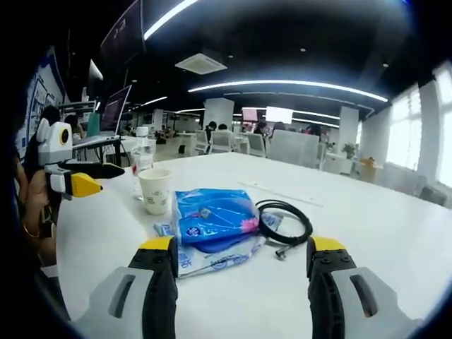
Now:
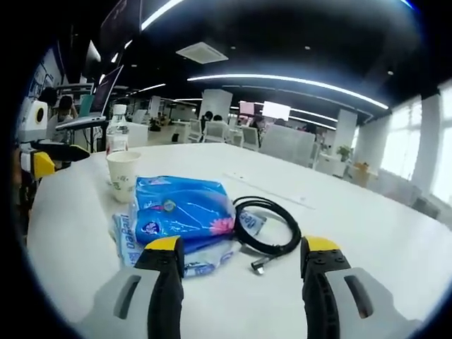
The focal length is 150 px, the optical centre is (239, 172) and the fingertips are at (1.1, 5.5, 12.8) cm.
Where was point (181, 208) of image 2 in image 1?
[215, 214]
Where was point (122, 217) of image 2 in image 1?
[163, 226]
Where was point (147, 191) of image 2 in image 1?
[187, 202]
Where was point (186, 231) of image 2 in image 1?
[222, 231]
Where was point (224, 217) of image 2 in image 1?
[250, 218]
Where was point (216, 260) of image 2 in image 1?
[248, 252]
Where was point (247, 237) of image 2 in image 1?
[270, 232]
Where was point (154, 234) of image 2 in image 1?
[197, 236]
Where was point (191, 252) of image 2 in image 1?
[227, 248]
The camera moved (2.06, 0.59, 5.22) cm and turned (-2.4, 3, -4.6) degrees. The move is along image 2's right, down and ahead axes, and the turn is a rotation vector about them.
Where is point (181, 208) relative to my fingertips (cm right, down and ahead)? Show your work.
Same point in image 1: (215, 214)
Lens distortion: too large to triangulate
Depth: about 18.1 cm
Right of the camera: about -7.6 cm
Down from the camera: about 4.7 cm
From the fingertips = (right, down, depth) - fingertips = (-7.6, 4.7, 18.1) - (1.1, 5.5, 12.8) = (-8.7, -0.8, 5.3) cm
Would closing now pinch that exact spot? no
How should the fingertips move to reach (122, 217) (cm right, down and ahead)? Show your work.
Same point in image 1: (163, 226)
Lens distortion: too large to triangulate
Depth: about 15.0 cm
Right of the camera: about -15.9 cm
Down from the camera: about 6.0 cm
From the fingertips = (right, down, depth) - fingertips = (-15.9, 6.0, 15.0) - (1.1, 5.5, 12.8) = (-17.0, 0.5, 2.2) cm
Would closing now pinch that exact spot? no
